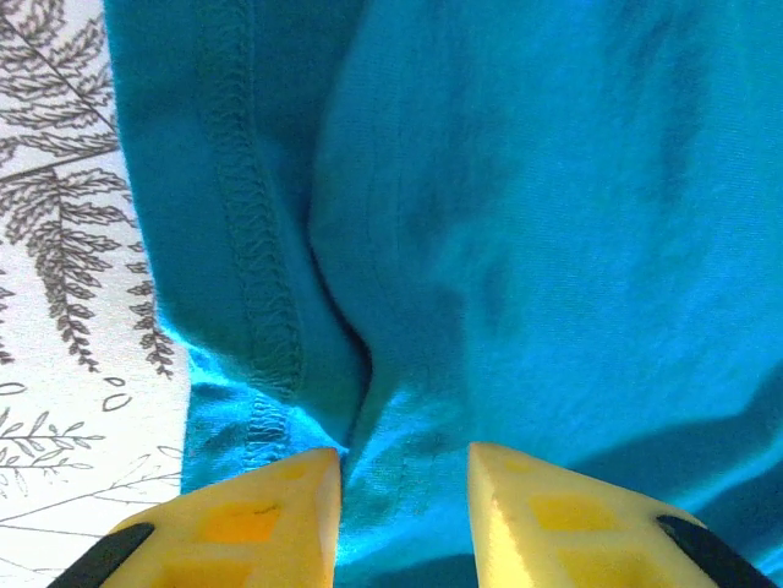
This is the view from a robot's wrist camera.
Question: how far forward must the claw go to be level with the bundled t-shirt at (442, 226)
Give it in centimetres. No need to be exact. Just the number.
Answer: 3

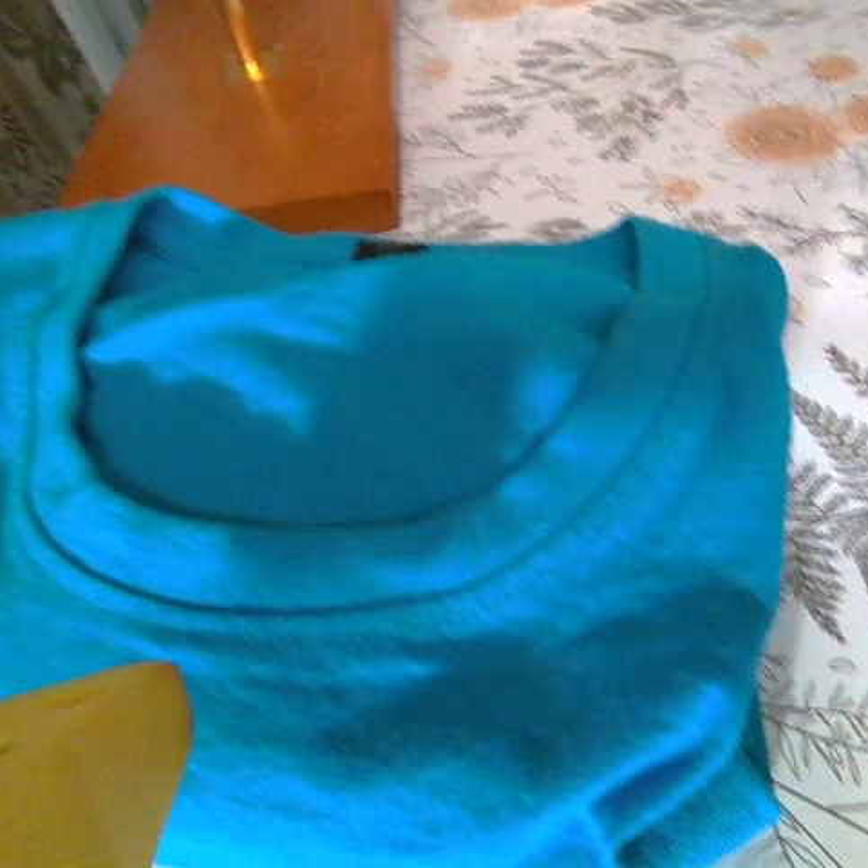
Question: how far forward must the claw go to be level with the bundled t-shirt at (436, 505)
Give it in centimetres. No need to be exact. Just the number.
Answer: 4

